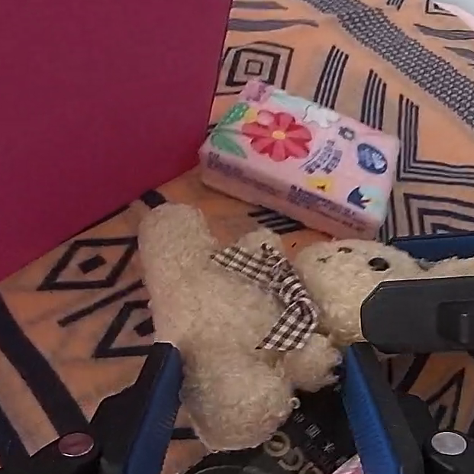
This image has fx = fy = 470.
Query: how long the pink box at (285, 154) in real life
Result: about 7.2cm
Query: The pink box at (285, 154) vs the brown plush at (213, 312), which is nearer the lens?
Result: the brown plush
